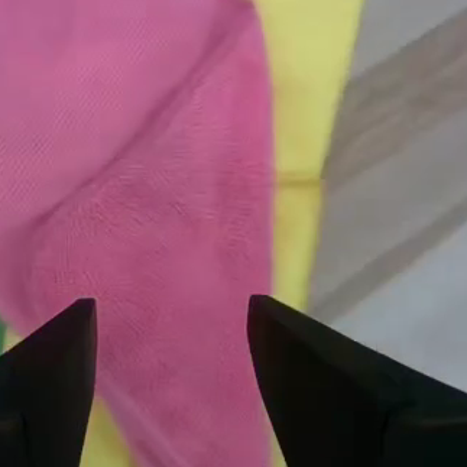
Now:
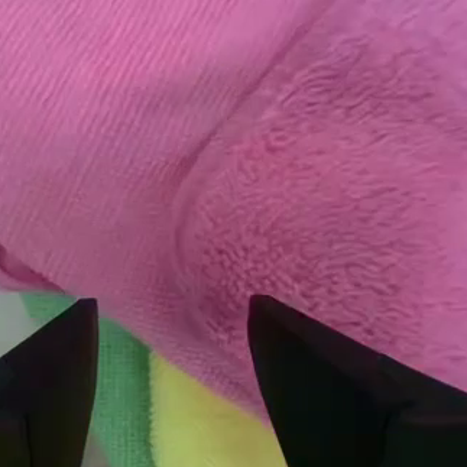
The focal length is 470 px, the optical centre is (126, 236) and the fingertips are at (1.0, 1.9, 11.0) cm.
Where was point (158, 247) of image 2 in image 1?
[19, 265]
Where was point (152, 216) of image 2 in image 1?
[17, 244]
